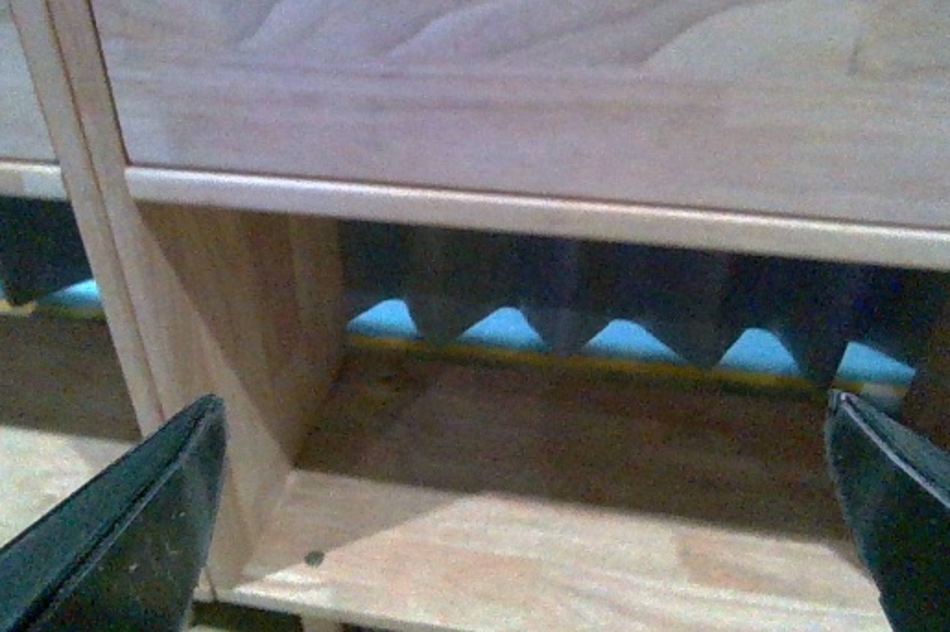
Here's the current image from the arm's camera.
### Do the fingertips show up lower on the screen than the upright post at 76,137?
yes

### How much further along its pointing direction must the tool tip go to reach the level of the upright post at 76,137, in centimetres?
27.3 cm

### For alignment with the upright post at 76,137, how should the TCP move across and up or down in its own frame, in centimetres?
20.3 cm left / 6.2 cm down

